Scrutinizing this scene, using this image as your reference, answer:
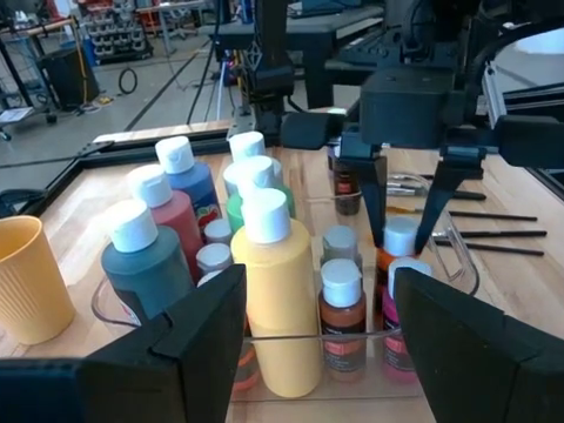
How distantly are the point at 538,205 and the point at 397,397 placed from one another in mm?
320

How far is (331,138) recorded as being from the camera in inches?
11.31

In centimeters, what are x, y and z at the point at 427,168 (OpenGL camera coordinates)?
(21.7, 6.4, -56.6)

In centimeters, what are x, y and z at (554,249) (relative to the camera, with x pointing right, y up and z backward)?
(28.3, -4.0, -38.9)

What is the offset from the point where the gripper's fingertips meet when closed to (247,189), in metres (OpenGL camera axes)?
(-0.035, 0.035, -0.149)

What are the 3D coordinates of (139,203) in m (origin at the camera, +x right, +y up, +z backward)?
(-0.088, 0.005, -0.236)

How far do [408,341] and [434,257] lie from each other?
1.093 ft

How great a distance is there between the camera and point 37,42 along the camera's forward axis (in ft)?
12.354

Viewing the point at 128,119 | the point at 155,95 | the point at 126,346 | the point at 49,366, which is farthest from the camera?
the point at 155,95

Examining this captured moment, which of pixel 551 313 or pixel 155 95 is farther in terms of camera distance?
pixel 155 95

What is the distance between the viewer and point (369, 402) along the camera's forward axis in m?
0.280

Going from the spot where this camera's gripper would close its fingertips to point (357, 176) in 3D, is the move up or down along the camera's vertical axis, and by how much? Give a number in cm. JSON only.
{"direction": "up", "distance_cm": 4.6}

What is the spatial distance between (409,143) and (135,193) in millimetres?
184

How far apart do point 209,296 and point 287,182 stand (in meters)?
0.502

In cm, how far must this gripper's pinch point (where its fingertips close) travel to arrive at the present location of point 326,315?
15.4

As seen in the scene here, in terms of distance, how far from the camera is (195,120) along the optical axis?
3.308m

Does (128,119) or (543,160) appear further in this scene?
(128,119)

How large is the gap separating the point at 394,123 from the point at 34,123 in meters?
4.522

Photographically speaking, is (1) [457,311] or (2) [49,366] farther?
(1) [457,311]

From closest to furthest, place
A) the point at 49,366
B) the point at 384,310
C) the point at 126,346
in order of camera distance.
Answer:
the point at 49,366, the point at 126,346, the point at 384,310

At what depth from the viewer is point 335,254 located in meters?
0.280

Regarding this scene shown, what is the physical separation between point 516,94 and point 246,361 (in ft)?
2.430

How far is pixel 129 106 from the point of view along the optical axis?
153.52 inches

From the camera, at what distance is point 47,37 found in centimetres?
409.8

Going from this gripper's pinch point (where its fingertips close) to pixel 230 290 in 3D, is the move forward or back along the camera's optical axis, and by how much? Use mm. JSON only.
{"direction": "back", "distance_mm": 21}

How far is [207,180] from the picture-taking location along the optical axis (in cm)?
32.8

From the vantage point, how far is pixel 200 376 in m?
0.069
